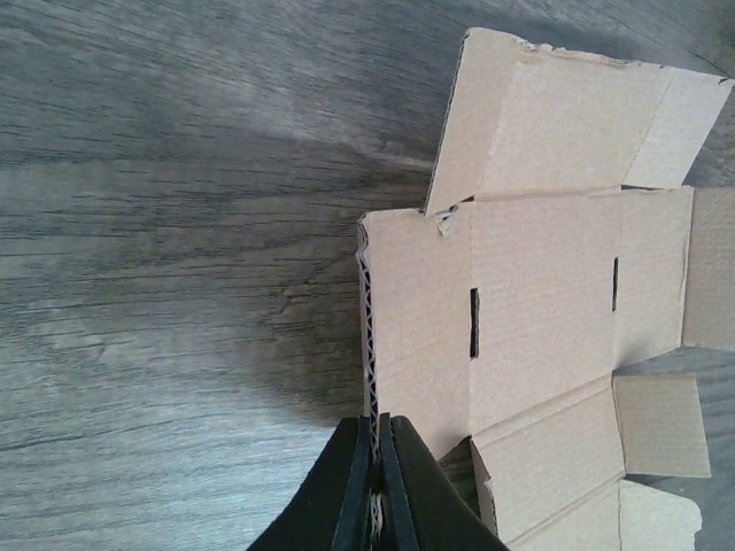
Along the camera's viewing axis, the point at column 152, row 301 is 14.6 centimetres out.
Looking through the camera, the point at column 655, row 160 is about 23.4 centimetres away.
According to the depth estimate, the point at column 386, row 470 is 6.8 centimetres from the camera.
